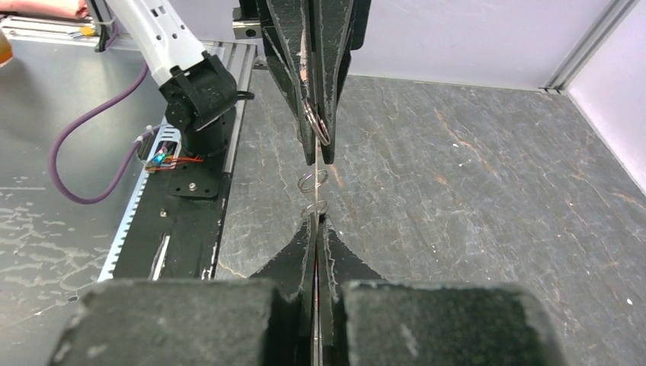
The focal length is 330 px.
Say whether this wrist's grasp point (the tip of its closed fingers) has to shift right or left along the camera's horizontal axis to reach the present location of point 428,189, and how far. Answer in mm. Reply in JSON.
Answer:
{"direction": "right", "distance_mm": 171}

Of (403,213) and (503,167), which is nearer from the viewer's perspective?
(403,213)

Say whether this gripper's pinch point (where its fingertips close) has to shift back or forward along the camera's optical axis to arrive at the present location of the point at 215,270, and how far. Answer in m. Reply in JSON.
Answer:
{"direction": "forward", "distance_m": 0.257}

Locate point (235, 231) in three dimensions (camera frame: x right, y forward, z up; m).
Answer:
(-0.115, 0.440, -0.063)

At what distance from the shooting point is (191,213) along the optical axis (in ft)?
1.467

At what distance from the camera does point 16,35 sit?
0.638m

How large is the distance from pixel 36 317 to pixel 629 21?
1.050 meters

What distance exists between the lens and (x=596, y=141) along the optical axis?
0.642m

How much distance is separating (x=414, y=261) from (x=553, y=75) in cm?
65.6

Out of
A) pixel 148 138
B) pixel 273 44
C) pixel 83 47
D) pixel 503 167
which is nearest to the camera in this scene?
pixel 273 44

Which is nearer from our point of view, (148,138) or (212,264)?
(212,264)

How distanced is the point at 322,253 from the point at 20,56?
31.33 inches

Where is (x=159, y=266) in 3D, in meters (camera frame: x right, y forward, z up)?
(-0.196, 0.397, -0.100)

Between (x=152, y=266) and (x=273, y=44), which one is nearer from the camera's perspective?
(x=273, y=44)

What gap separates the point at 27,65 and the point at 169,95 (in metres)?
0.406

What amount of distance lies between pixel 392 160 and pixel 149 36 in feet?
1.261

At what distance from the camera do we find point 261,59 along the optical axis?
707 mm

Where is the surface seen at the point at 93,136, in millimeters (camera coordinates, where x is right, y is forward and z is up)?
(-356, 509, 74)

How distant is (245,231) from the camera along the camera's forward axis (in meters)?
0.442

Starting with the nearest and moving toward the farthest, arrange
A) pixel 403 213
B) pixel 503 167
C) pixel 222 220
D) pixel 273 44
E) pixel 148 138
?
pixel 273 44 < pixel 222 220 < pixel 403 213 < pixel 148 138 < pixel 503 167

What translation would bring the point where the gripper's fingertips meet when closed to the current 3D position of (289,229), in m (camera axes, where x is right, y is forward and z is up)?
(-0.042, 0.301, -0.046)

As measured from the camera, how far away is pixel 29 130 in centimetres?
50.2

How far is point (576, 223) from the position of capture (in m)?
0.512

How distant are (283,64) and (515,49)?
75.3cm

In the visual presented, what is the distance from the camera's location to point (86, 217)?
42.4 cm

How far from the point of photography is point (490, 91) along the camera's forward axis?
0.708m

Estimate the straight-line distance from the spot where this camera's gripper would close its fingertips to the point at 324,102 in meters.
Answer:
0.055
